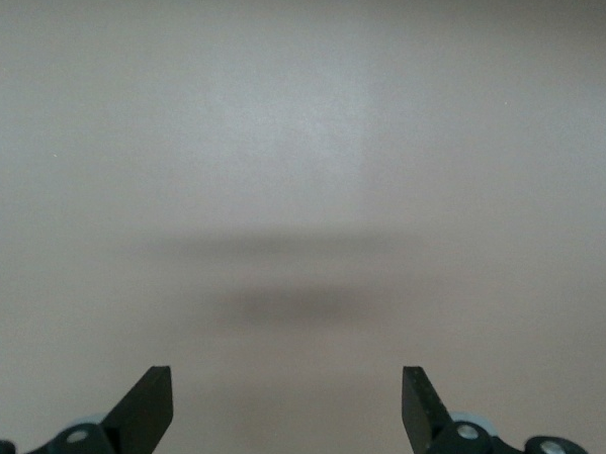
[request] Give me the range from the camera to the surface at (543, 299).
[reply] About 52.9 cm from the camera.
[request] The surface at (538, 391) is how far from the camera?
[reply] Somewhere near 54.7 cm.
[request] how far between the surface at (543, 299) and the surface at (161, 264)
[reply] About 51.8 cm.
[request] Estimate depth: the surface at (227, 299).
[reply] 51.7 cm, roughly.
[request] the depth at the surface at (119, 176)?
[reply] Close to 49.4 cm.
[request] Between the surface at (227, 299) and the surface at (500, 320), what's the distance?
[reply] Just about 37.3 cm.
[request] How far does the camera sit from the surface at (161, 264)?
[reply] 50.9 cm, roughly.
